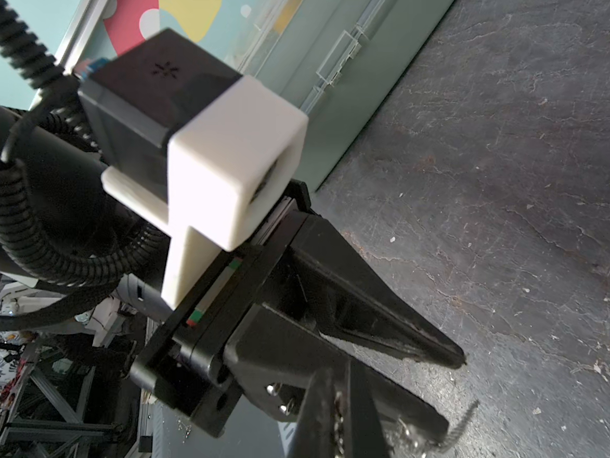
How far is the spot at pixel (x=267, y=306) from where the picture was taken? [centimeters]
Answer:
Close to 14.2 centimeters.
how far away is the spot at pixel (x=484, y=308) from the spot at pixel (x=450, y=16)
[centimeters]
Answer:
It comes to 42.3 centimeters.
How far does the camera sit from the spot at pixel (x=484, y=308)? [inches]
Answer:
About 12.9 inches from the camera.
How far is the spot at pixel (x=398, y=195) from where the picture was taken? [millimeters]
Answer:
Around 469 millimeters.
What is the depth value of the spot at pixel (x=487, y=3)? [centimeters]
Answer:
Roughly 45.5 centimeters.
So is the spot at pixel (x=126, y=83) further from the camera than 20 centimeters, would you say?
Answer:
No.
